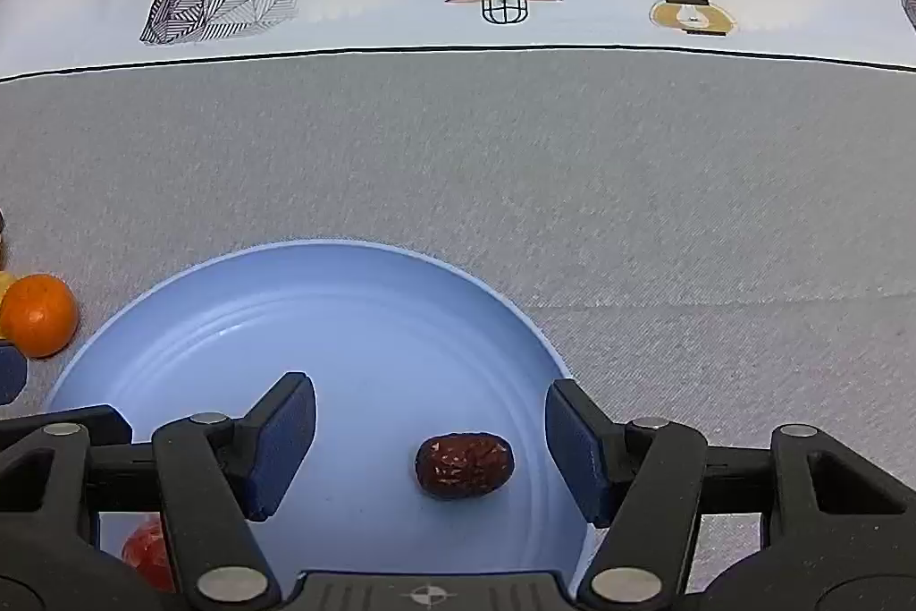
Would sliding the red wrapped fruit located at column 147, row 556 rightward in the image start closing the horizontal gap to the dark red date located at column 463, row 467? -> Yes
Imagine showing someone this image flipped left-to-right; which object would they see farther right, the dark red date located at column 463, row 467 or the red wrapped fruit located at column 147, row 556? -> The red wrapped fruit
